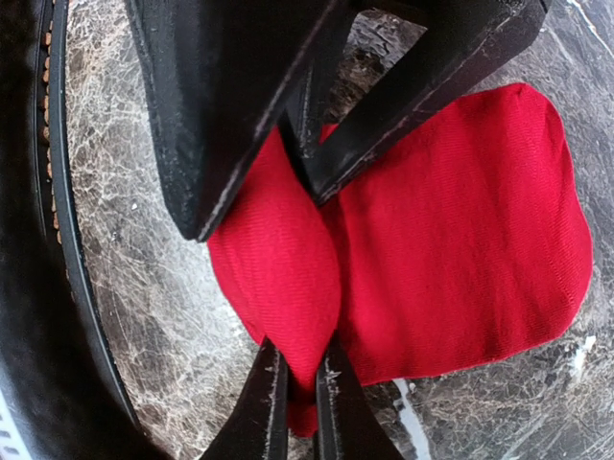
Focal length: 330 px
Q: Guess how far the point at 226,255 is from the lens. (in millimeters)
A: It's roughly 79 millimeters from the lens.
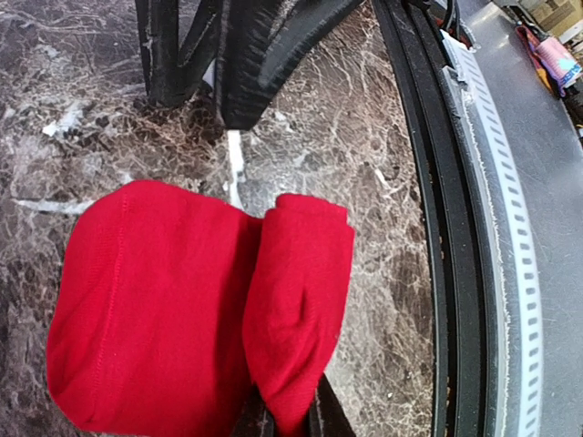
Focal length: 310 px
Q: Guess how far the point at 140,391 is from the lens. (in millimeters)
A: It's roughly 77 millimeters from the lens.
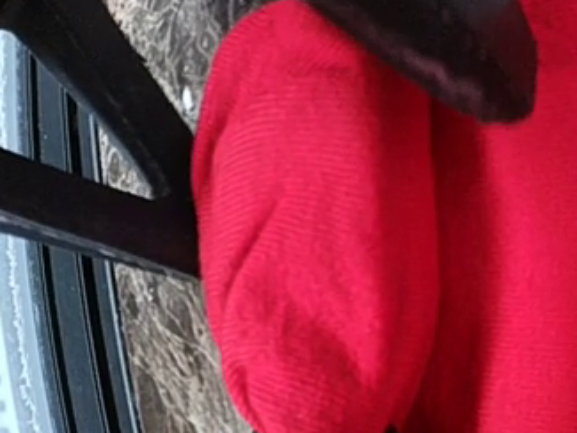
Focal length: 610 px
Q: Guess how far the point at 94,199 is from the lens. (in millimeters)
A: It's roughly 85 millimeters from the lens.
